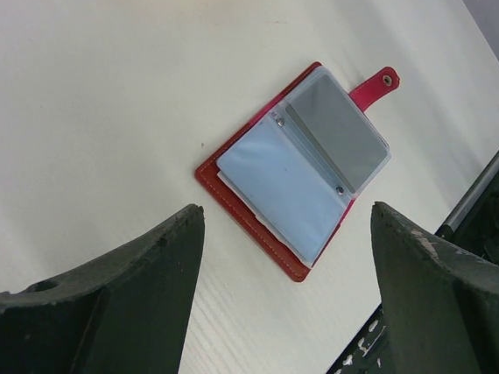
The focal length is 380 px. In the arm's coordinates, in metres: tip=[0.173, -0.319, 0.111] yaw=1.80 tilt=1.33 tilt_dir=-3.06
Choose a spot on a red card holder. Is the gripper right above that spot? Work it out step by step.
Red card holder: pixel (382, 82)
Going straight down, the gripper lands at: (200, 252)
Error right in the image ≈ 0.137 m
Error up in the image ≈ 0.152 m
Image right, in the arm's axes = (cos(yaw), sin(yaw)) = (cos(1.80), sin(1.80)) = (-0.227, 0.974)
Image up, in the arm's axes = (-sin(yaw), cos(yaw)) = (-0.974, -0.227)
Move = error right × image right + error up × image up = 0.137 × (-0.227, 0.974) + 0.152 × (-0.974, -0.227) = (-0.179, 0.099) m
New position = tip + move = (0.173, -0.319) + (-0.179, 0.099) = (-0.006, -0.220) m
Length of the move = √((-0.179)² + 0.099²) = 0.205 m
Lined up (within 0.02 m)? 0.205 ≥ 0.02, so no
